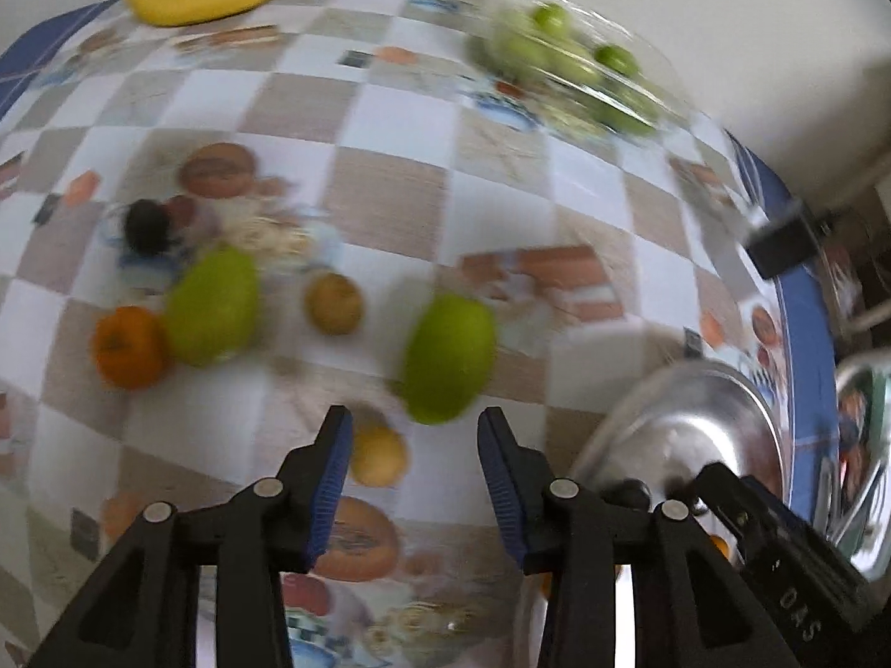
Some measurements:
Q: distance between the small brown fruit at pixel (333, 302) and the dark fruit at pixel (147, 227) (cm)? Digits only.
10.2
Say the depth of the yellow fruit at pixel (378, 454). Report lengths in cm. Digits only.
13.8
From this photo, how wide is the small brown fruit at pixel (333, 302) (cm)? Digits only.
2.6
